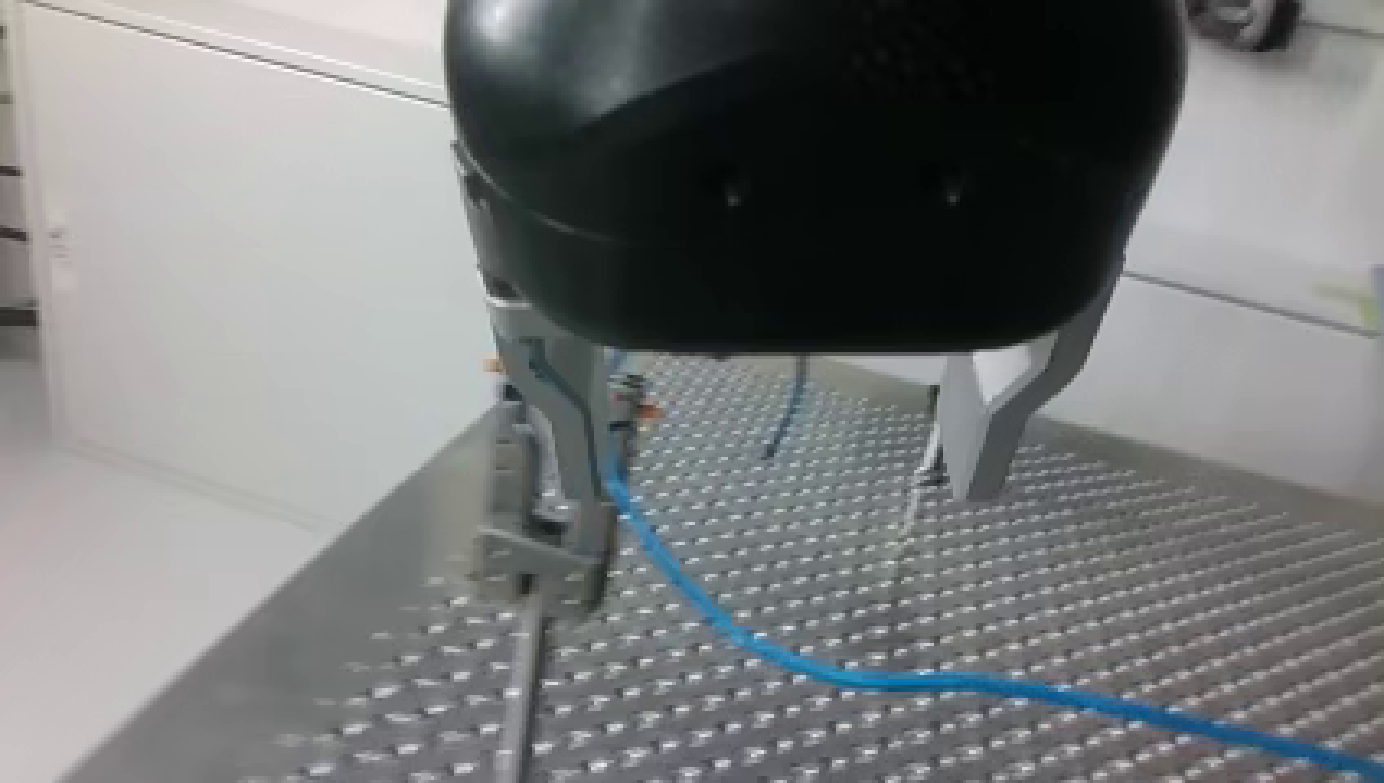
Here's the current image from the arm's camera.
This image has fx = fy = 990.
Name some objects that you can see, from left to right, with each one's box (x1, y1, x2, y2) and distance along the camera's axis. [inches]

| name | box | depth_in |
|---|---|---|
| white cabinet | [23, 7, 493, 525] | 53.7 |
| white cabinet | [1129, 29, 1384, 330] | 45.7 |

